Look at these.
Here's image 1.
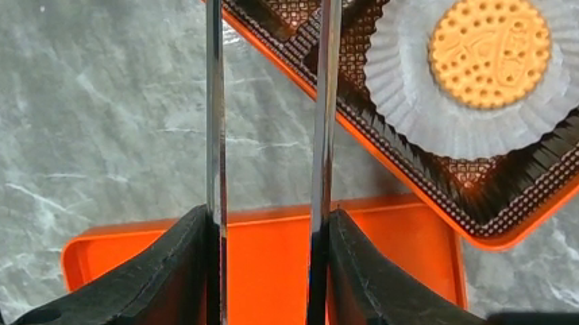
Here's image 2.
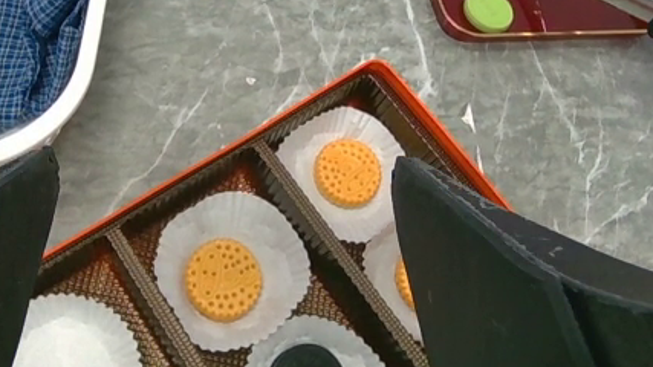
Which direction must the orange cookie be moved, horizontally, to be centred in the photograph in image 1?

left

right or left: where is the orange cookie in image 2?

left

